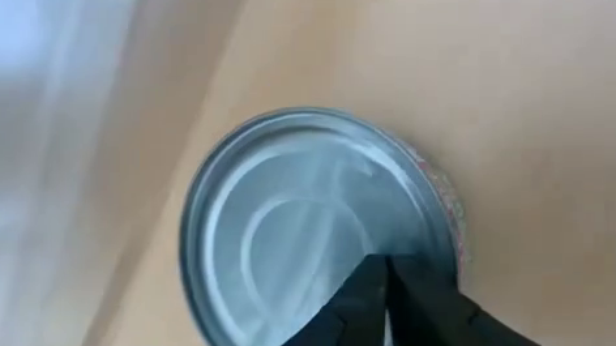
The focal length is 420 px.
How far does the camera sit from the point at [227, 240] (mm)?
131

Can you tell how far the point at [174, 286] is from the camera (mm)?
166

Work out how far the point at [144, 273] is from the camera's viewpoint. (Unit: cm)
17.3

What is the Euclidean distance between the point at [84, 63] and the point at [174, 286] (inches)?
3.8

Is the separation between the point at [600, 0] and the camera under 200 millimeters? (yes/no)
Yes

